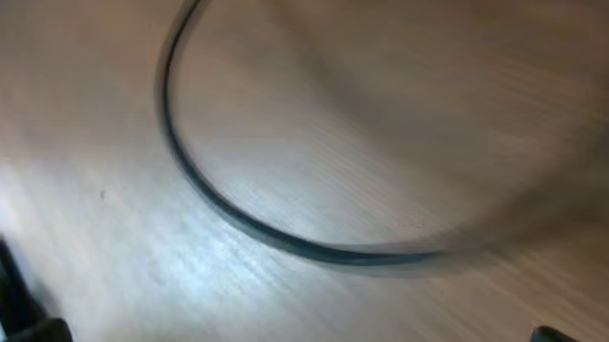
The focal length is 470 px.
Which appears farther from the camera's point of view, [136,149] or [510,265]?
[136,149]

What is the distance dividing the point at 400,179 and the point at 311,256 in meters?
0.050

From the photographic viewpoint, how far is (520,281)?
0.136m

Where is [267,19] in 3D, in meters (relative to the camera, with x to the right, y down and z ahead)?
(-0.018, -0.072, 0.223)

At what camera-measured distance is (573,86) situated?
0.132 m

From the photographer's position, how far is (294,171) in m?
0.201

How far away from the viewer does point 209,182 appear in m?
0.240

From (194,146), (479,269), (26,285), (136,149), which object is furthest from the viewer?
(26,285)

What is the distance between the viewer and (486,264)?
0.469 feet

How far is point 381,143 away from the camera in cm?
17.3

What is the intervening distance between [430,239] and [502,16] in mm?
75

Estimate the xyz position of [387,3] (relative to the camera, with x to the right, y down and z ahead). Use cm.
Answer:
(3.1, -6.3, 17.7)

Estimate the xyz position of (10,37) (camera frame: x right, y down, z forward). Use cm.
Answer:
(-31.4, -14.2, 49.6)

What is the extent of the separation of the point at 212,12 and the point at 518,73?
170 mm

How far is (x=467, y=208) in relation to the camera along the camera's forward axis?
0.488 ft

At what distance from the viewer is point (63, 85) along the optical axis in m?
0.386

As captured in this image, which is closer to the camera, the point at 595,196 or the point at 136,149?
the point at 595,196

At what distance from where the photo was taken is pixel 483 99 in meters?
0.149

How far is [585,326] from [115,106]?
29.6 centimetres

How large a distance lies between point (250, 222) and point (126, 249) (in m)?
0.116

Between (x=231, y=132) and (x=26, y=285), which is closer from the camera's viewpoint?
(x=231, y=132)

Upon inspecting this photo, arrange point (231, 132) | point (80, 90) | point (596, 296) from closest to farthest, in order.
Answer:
point (596, 296) < point (231, 132) < point (80, 90)

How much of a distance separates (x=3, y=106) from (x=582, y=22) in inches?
21.30
